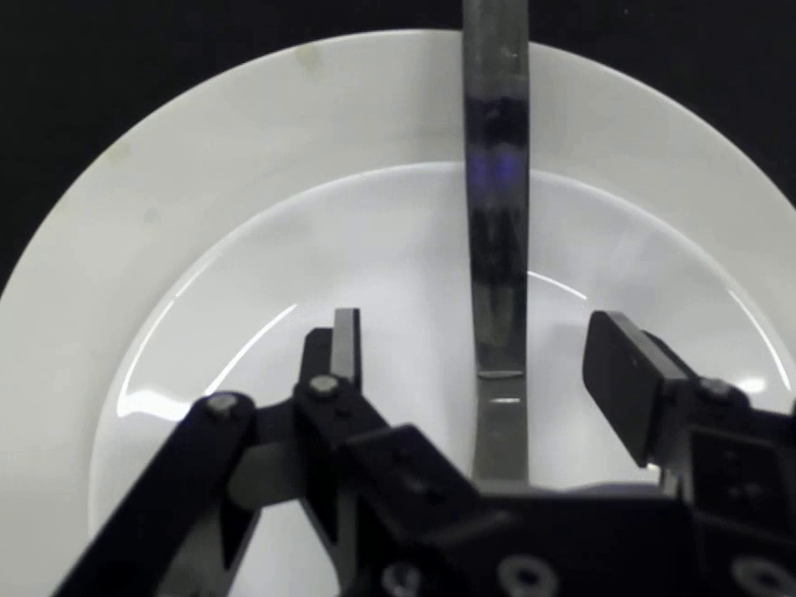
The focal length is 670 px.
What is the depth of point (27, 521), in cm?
18.7
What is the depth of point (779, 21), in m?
0.174
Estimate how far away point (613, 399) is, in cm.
15.3
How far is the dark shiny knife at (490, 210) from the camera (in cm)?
15.4
